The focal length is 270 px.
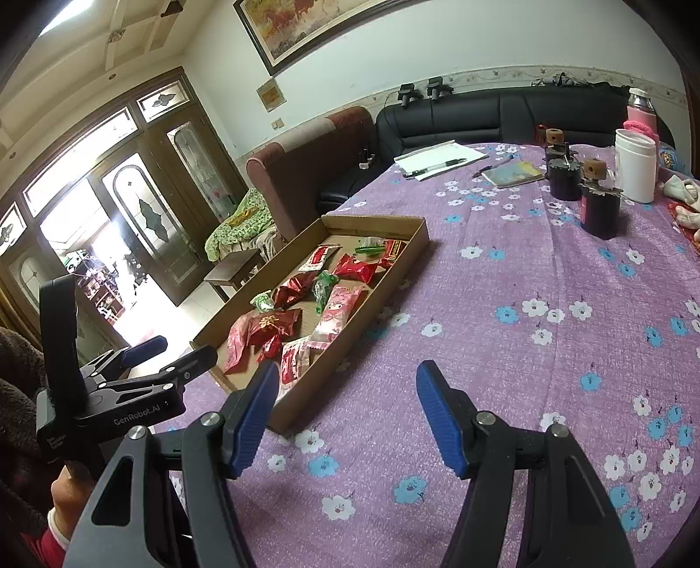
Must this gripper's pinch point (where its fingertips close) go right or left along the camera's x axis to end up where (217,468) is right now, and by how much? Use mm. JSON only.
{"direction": "left", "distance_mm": 37}

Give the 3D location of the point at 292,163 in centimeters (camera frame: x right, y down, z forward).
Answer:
(-30.1, -70.6, 131.4)

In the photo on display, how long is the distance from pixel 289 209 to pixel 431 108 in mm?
1008

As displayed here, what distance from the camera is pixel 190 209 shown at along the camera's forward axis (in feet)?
8.801

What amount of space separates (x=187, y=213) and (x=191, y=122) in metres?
1.174

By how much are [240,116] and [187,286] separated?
2.072 metres

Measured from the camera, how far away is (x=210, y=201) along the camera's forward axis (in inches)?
113.42

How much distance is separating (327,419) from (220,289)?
5.050ft

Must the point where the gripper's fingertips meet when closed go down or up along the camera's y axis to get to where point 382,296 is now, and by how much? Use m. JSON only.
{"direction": "up", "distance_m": 0.034}

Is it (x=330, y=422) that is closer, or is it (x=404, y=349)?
(x=330, y=422)

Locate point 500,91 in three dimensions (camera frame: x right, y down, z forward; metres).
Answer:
(0.815, -1.086, 0.958)

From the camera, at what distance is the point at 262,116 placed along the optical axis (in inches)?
87.83

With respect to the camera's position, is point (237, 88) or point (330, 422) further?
point (237, 88)

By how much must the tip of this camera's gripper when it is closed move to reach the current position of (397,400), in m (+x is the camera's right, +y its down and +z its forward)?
(0.039, 0.051, 0.077)

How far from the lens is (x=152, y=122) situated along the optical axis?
6.540ft

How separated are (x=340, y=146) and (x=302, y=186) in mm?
398

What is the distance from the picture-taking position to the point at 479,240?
0.307 metres

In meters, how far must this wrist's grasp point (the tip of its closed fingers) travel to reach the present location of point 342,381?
0.121

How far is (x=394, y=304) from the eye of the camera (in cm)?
28.9

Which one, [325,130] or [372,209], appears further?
[325,130]

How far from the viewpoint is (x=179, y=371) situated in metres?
0.154

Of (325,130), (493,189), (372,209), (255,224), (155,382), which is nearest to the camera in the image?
(155,382)

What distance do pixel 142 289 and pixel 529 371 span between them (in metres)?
4.849

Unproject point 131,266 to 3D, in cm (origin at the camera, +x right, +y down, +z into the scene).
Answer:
(-371.0, -47.4, 347.7)

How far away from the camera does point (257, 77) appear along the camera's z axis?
184.6 cm

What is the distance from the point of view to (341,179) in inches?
58.20

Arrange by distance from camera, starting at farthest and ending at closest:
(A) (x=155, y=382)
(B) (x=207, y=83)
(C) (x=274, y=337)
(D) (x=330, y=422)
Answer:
(B) (x=207, y=83) > (C) (x=274, y=337) > (D) (x=330, y=422) > (A) (x=155, y=382)
